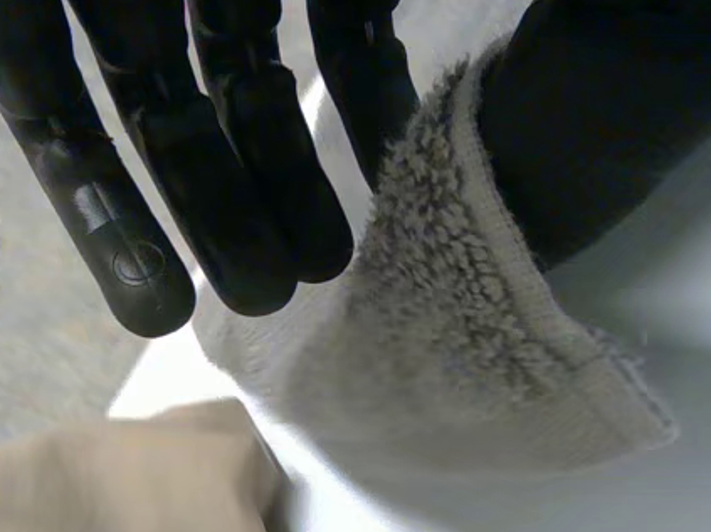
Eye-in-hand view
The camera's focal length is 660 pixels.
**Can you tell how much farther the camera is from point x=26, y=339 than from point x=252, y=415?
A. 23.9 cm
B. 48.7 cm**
A. 23.9 cm

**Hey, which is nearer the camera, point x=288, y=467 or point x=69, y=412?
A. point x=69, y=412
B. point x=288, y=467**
B. point x=288, y=467

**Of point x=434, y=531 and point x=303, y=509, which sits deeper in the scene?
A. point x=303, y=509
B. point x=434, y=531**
A. point x=303, y=509

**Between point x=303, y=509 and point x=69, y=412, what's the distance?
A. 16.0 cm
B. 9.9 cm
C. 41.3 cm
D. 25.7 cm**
C. 41.3 cm

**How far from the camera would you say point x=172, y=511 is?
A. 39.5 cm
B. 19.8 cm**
B. 19.8 cm

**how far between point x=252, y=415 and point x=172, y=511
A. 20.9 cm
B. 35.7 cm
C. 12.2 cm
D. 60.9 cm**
C. 12.2 cm

